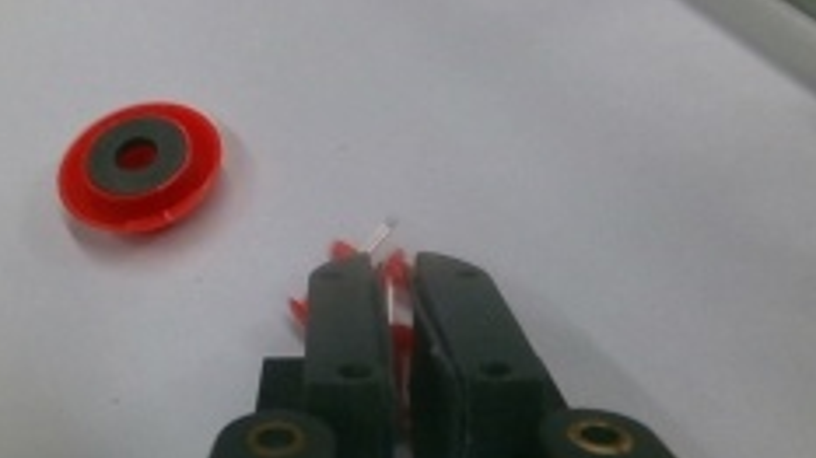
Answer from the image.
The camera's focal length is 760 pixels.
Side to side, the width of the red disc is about 3 cm.
